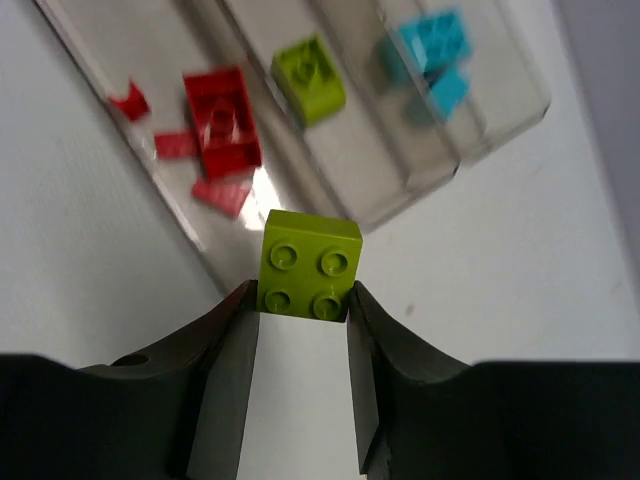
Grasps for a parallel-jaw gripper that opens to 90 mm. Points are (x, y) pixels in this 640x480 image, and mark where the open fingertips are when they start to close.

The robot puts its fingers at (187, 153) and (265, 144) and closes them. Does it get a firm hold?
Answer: Yes

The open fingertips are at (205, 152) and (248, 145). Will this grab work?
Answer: No

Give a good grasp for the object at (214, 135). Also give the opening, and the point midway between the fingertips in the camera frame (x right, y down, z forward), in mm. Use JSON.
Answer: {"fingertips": [[177, 149], [274, 148]], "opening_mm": 58, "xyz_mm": [-58, -60, 242]}

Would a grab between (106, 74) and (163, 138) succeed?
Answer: Yes

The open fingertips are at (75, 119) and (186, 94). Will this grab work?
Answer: No

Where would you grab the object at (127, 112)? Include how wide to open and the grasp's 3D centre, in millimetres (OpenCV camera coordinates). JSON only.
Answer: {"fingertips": [[113, 84], [153, 132]], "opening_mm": 35, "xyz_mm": [-113, -83, 236]}

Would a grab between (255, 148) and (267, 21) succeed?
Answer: No

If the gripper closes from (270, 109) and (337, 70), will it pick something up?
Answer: Yes

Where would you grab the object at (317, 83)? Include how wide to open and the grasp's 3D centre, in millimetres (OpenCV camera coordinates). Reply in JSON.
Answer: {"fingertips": [[258, 53], [353, 115]], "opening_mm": 75, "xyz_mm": [-9, -109, 265]}

